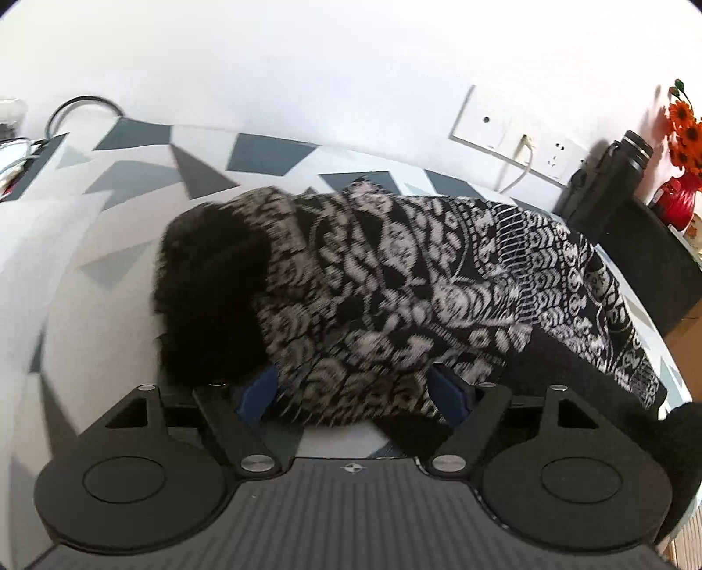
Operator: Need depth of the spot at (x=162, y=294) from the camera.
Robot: 5.3in.
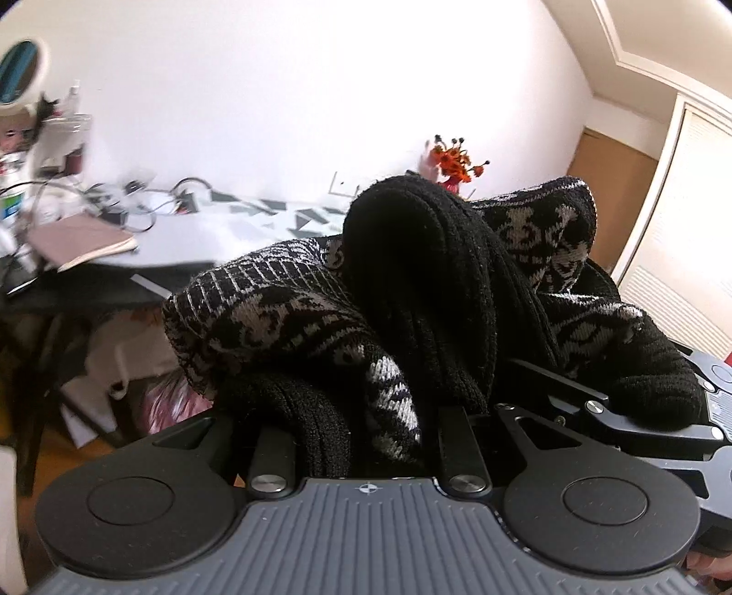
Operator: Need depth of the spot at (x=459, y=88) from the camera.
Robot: 51.8in.
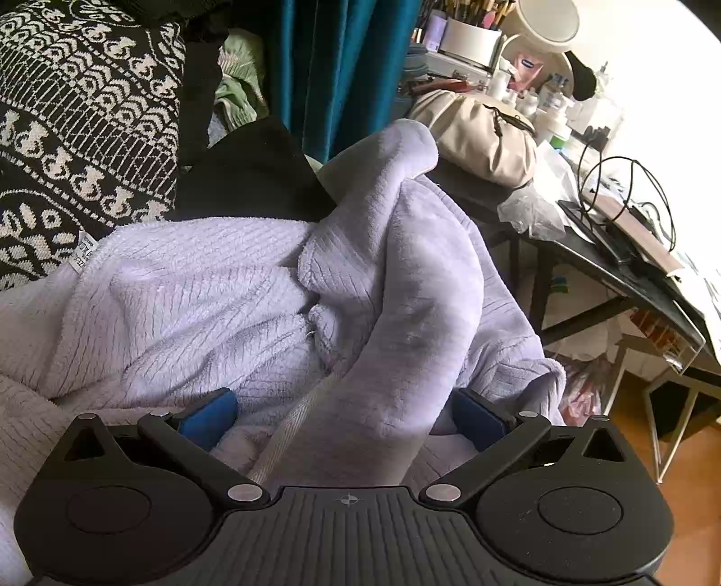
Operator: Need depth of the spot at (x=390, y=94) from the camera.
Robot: 13.0in.
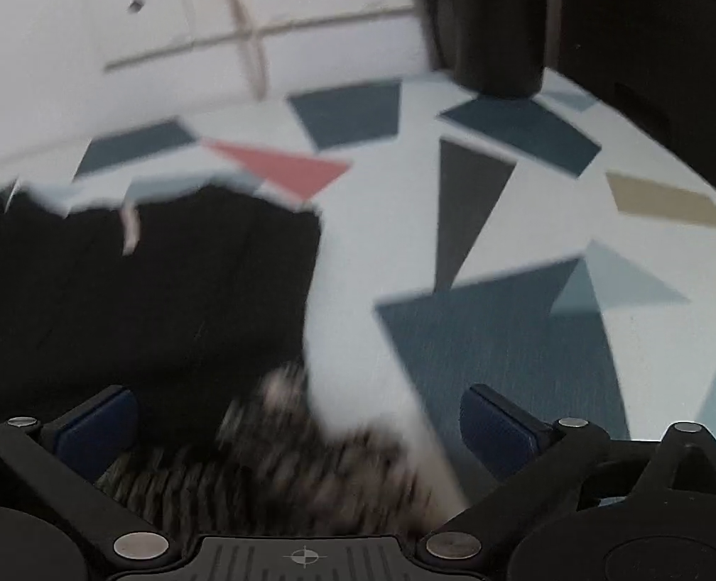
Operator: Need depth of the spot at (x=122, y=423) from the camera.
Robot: 4.7in.
